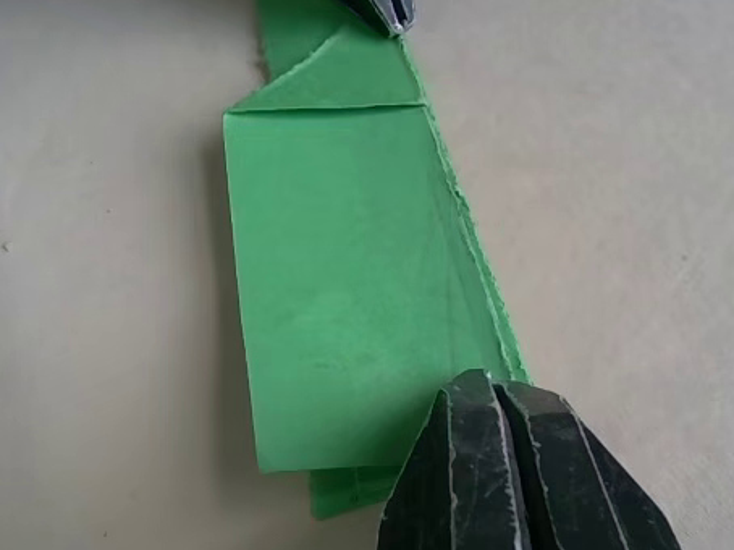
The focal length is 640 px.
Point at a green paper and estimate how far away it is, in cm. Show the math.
Position in the image: (372, 303)
Edge pixels: (235, 239), (468, 212)
Size in the image = sqrt((468 - 235)^2 + (239 - 212)^2) = 235 px
Real size: about 4.5 cm
Distance = focal length * real size / size in the image = 640 * 4.5 / 235 = 12.3 cm
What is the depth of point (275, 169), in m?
0.128
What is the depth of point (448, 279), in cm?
11.8
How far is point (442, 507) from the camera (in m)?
0.065
